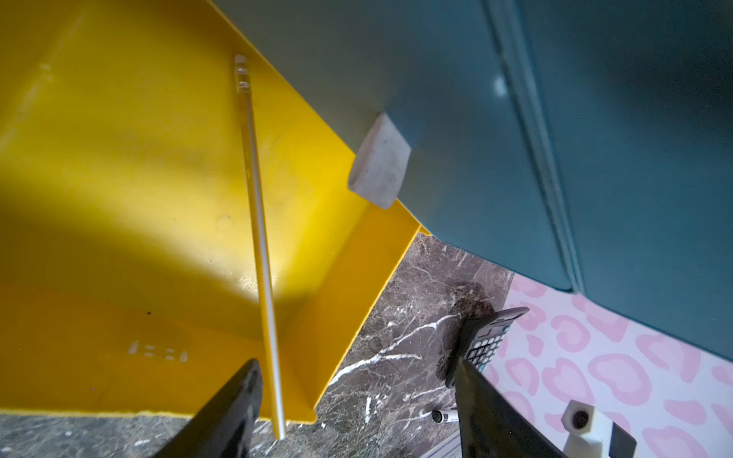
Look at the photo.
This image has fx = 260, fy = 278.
Q1. How far is it, along the gripper's heading, from the fingertips to the black calculator? No need to be exact.
A1. Roughly 210mm.

Q2. Check whether the black calculator lies right of the TCP.
A2. yep

